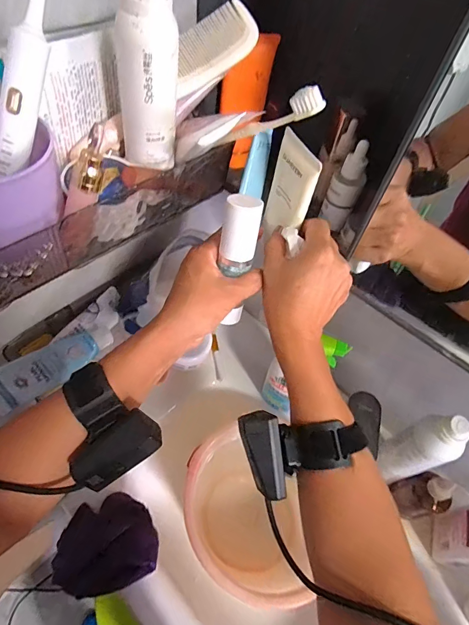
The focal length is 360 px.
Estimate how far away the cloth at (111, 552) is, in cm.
50.6
